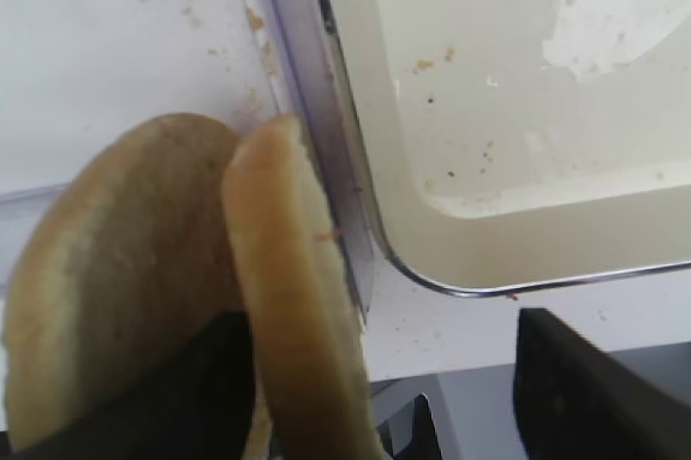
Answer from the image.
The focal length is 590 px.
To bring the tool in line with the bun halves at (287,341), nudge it left.
